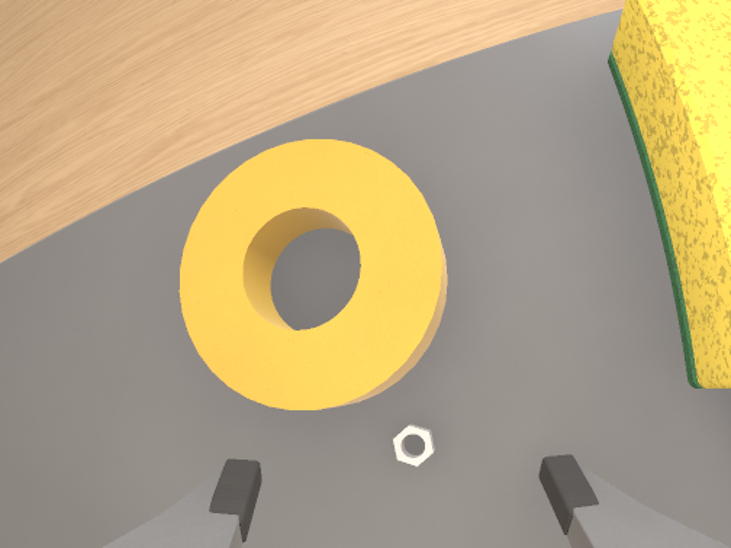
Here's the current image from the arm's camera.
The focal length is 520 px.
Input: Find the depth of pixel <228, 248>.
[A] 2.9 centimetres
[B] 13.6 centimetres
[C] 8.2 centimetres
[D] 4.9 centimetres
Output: [B] 13.6 centimetres
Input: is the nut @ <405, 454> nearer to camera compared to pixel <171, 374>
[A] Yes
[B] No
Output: [A] Yes
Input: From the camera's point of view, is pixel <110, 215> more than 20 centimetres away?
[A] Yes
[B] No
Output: [B] No
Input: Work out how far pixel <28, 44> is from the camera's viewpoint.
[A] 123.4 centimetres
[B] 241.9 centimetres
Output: [A] 123.4 centimetres
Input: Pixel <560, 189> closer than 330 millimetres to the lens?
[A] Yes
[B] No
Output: [A] Yes
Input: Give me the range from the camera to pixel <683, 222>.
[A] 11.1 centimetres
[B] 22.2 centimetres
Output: [A] 11.1 centimetres
